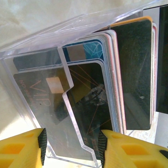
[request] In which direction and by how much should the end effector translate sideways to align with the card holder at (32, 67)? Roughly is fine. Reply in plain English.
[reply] It's 1 inch left.
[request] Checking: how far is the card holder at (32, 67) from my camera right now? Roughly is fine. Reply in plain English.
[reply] Roughly 3 inches from the viewpoint.
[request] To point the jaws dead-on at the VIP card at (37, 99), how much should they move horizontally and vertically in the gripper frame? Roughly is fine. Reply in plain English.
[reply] 1 inch left and 1 inch up, roughly.
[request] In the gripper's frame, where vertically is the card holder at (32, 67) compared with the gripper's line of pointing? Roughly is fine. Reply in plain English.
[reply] About 2 inches up.
